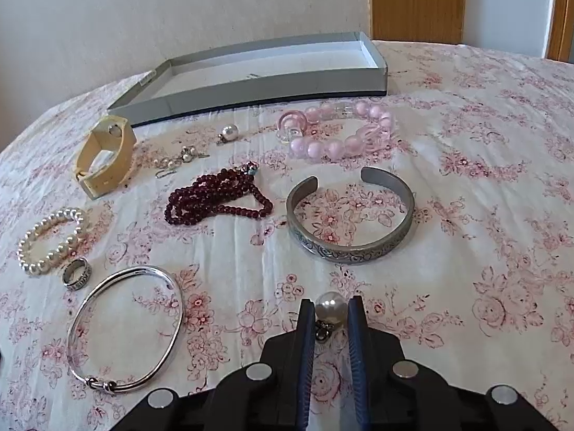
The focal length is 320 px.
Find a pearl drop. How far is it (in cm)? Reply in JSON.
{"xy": [330, 307], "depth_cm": 13.0}
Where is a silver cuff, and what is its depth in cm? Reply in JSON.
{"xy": [371, 175], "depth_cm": 18.8}
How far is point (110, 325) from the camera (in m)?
0.128
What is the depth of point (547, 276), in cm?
13.4
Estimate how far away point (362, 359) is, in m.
0.085
